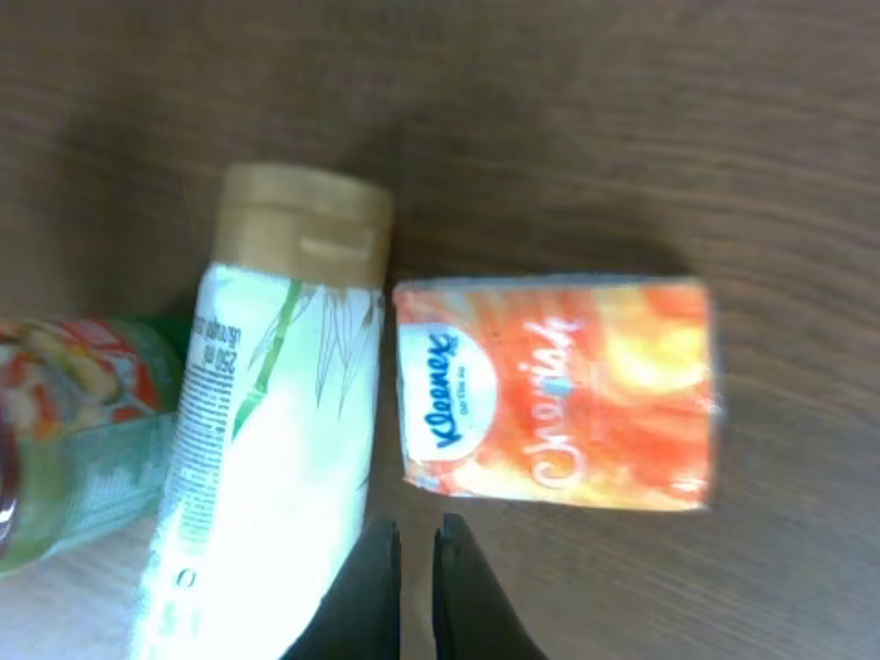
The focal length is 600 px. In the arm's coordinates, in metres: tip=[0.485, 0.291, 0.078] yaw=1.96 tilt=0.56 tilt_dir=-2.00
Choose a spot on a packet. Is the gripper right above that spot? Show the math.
Packet: pixel (558, 396)
Going straight down, the gripper lands at: (493, 469)
Error right in the image ≈ 0.015 m
Error up in the image ≈ 0.019 m
Image right, in the arm's axes = (cos(yaw), sin(yaw)) = (cos(1.96), sin(1.96)) = (-0.379, 0.925)
Image up, in the arm's axes = (-sin(yaw), cos(yaw)) = (-0.925, -0.379)
Move = error right * image right + error up * image up = 0.015 * (-0.379, 0.925) + 0.019 * (-0.925, -0.379) = (-0.023, 0.007) m
Goal = tip + move = (0.485, 0.291) + (-0.023, 0.007) = (0.462, 0.298) m
Length of the move = sqrt((-0.023)^2 + 0.007^2) = 0.024 m
Lined up (within 0.02 m)? 0.024 >= 0.02, so no
